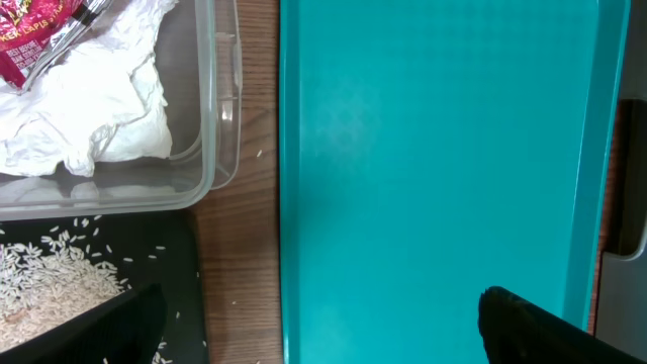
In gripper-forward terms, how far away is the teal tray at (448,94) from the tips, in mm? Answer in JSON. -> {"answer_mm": 219}
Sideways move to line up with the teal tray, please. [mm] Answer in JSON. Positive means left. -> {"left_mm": -108}
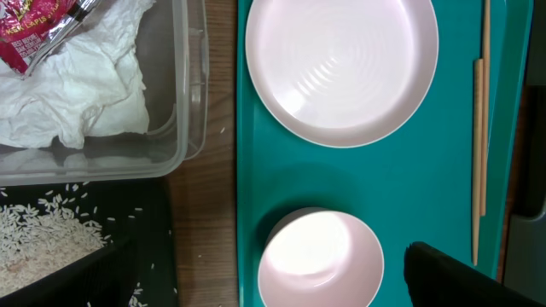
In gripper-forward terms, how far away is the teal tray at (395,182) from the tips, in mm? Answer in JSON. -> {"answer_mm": 190}
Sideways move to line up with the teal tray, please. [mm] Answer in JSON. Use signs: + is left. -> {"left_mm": -135}
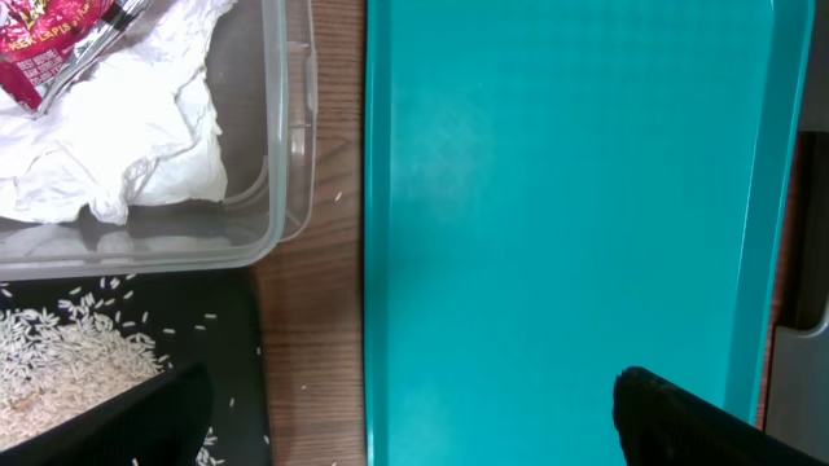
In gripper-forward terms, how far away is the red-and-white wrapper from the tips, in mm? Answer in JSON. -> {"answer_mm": 158}
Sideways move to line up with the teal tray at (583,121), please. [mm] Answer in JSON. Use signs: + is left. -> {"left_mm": -115}
